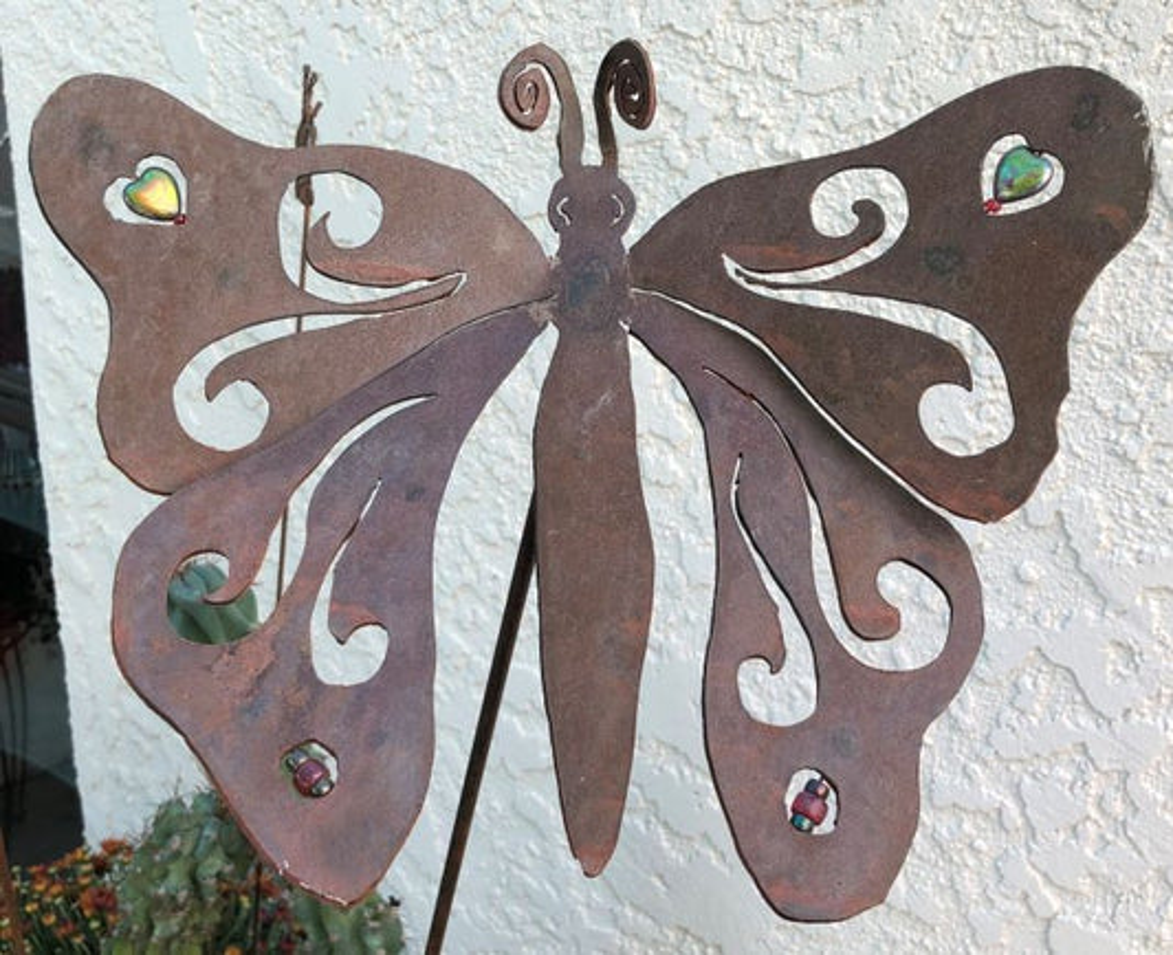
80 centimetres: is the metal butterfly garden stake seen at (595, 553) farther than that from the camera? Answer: nope
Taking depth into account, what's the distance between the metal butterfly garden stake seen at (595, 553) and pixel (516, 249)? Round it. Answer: 8 centimetres
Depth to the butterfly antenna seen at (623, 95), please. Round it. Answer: 53 centimetres
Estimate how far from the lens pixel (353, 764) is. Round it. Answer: 50 centimetres
